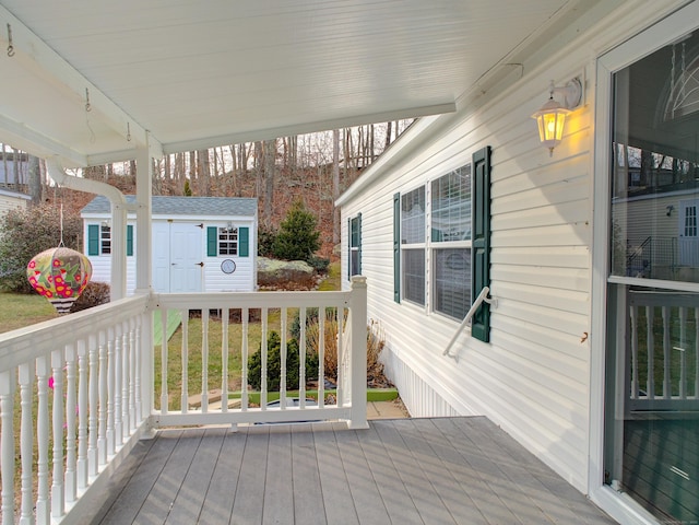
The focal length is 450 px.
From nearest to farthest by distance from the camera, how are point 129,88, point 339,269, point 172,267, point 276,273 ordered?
point 129,88
point 172,267
point 276,273
point 339,269

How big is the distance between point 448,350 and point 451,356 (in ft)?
0.36

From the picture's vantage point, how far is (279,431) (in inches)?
125

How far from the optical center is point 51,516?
6.26 feet

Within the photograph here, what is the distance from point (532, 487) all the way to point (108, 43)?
10.2ft

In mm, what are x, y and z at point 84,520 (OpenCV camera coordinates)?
(-1219, 1184, 2066)

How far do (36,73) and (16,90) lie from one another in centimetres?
48

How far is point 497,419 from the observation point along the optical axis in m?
3.40

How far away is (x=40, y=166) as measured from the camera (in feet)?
48.1

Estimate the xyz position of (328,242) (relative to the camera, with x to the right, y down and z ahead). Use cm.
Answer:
(-101, -95, 2122)

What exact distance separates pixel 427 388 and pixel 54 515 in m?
3.78

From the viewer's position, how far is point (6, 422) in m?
1.54

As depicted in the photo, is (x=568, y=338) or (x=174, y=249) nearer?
(x=568, y=338)

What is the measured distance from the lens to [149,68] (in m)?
2.45

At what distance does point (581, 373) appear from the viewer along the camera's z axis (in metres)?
2.40

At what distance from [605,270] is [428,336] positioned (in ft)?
9.73

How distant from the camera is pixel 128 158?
3.87 m

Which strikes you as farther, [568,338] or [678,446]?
[568,338]

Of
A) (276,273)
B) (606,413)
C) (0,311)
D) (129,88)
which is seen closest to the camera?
(606,413)

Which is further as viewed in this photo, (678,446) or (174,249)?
(174,249)

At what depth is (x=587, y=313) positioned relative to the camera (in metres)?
2.36

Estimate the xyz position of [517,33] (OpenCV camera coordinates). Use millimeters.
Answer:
(1010, -1379, 2705)

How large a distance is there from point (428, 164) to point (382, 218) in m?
2.44
